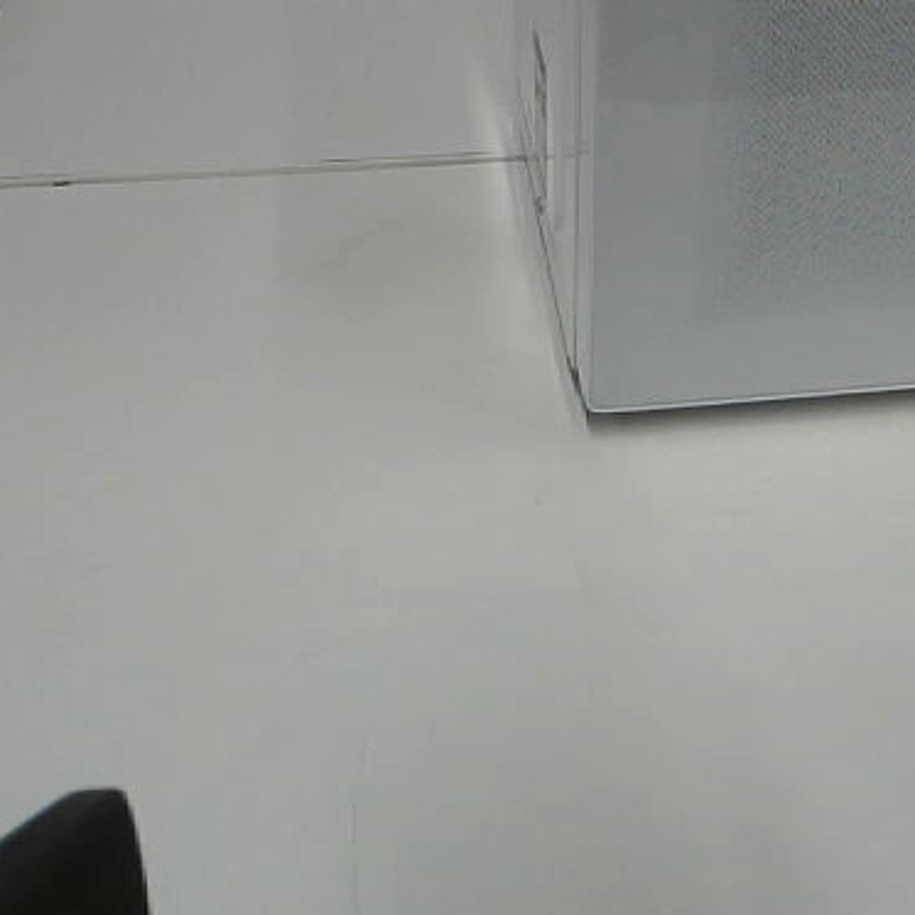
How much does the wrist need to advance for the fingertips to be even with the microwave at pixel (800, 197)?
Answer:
0.375 m.
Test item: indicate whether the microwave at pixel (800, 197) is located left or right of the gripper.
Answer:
Right.
